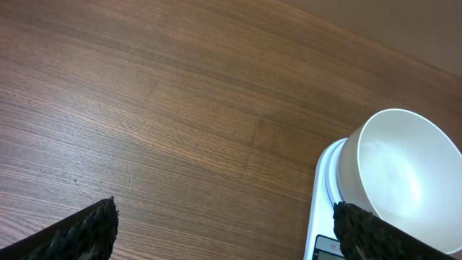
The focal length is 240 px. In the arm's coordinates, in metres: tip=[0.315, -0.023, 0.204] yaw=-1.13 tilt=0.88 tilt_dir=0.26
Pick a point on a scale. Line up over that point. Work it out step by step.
Scale: pixel (323, 244)
Spot straight below the gripper: (192, 224)
Offset right in the picture ≈ 0.165 m
Offset up in the picture ≈ -0.020 m
Picture right, in the arm's axes = (cos(yaw), sin(yaw)) = (cos(-1.13), sin(-1.13)) = (0.427, -0.904)
Picture up, in the arm's axes = (-sin(yaw), cos(yaw)) = (0.904, 0.427)
Move = offset right × picture right + offset up × picture up = 0.165 × (0.427, -0.904) + (-0.020) × (0.904, 0.427) = (0.052, -0.158) m
Goal = tip + move = (0.315, -0.023) + (0.052, -0.158) = (0.367, -0.181) m
Distance to move = √(0.052² + (-0.158)²) = 0.166 m
Lined up to begin with (within 0.02 m)? 0.166 ≥ 0.02, so no
